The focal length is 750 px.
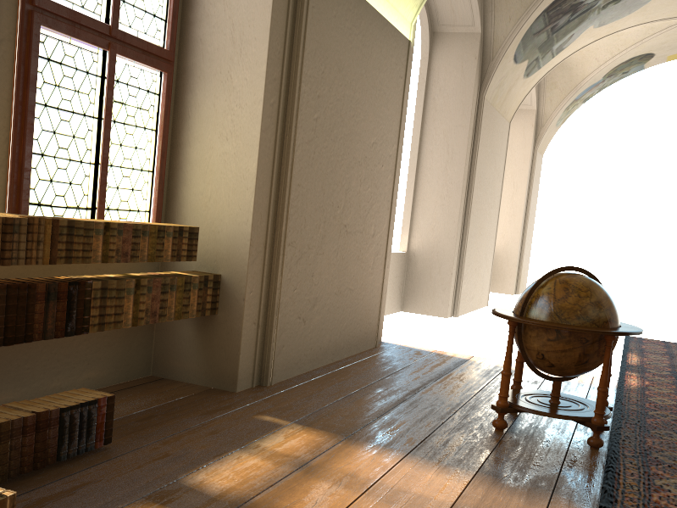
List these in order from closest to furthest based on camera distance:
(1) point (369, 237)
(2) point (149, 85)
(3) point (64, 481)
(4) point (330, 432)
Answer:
(3) point (64, 481), (4) point (330, 432), (2) point (149, 85), (1) point (369, 237)

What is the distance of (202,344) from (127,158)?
1753 mm

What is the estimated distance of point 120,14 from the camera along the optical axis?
611cm

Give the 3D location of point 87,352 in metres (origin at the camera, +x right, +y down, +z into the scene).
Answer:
(-2.04, 0.80, 6.18)

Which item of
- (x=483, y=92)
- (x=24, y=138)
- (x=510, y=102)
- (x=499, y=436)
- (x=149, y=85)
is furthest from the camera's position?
(x=510, y=102)

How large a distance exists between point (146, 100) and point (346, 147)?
239 centimetres

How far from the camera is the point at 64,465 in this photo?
4490 mm

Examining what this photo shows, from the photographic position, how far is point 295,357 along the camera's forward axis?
7553mm

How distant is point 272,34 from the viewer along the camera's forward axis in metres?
6.58

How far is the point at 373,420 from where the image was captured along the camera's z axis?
620 cm

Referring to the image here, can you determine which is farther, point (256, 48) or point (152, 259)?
point (256, 48)

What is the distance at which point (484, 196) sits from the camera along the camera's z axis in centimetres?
1535

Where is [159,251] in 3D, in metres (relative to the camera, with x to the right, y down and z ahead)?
(-1.37, -0.02, 5.84)

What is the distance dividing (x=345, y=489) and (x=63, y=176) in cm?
313

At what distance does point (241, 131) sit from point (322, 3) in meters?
1.57

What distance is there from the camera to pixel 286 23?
6.79m

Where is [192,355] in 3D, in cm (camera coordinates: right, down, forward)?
(-132, 93, 685)

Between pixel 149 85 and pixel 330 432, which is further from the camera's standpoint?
pixel 149 85

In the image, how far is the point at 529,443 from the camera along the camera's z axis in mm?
5955

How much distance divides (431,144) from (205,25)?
25.8 ft

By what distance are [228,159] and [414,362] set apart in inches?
146

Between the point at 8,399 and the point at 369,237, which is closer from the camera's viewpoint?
the point at 8,399

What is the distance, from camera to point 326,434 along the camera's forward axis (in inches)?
222
